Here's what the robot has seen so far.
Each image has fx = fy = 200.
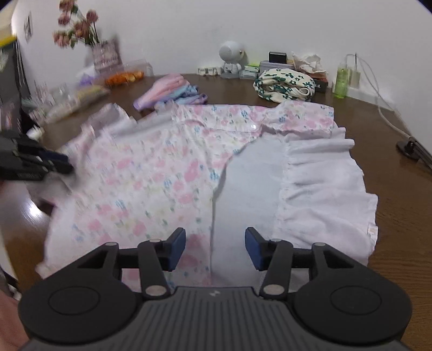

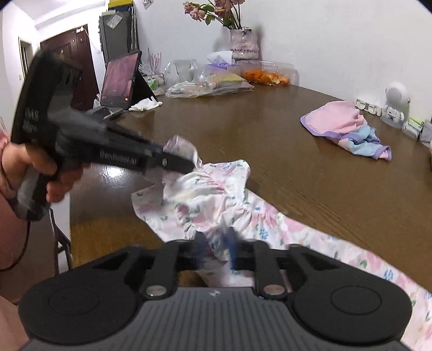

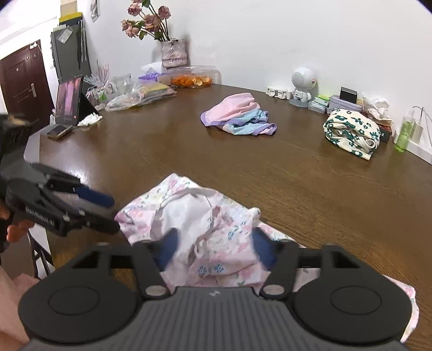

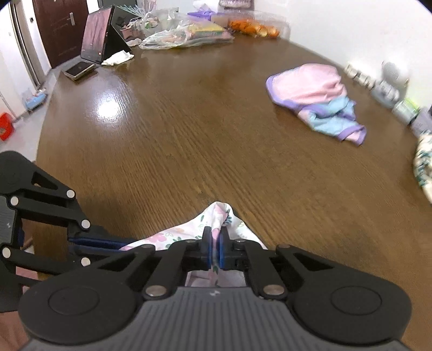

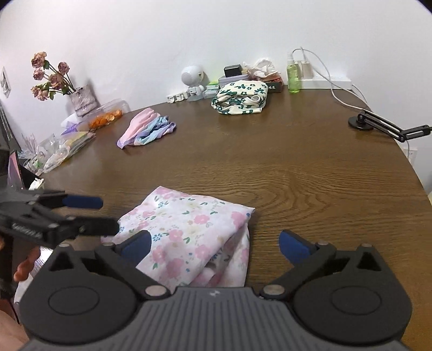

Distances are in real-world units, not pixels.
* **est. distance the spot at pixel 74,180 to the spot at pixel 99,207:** 31.8 centimeters
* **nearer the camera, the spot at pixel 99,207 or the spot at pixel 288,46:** the spot at pixel 99,207
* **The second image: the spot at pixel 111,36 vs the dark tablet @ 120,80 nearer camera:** the dark tablet @ 120,80
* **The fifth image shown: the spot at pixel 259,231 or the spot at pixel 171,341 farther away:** the spot at pixel 259,231
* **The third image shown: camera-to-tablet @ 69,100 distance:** 60.2 centimeters
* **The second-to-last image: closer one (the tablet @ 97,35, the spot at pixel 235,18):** the tablet @ 97,35
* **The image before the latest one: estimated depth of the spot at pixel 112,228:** 18.4 centimeters
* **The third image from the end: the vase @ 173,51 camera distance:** 82.8 centimeters
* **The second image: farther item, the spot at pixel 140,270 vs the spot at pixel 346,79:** the spot at pixel 346,79
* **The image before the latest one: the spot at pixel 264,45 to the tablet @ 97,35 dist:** 53.2 centimeters
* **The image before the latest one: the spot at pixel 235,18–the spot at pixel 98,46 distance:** 50.5 centimeters
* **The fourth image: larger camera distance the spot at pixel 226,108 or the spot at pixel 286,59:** the spot at pixel 286,59
